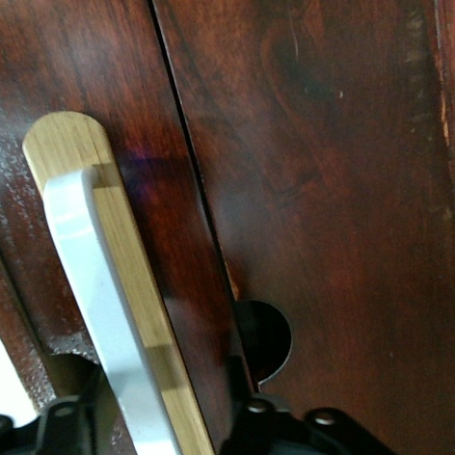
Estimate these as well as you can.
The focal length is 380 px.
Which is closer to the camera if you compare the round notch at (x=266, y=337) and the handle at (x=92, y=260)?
The handle
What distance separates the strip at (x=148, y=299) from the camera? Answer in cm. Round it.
15 cm
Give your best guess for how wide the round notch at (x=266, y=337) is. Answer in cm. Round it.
2 cm
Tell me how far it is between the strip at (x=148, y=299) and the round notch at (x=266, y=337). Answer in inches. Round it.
2 in
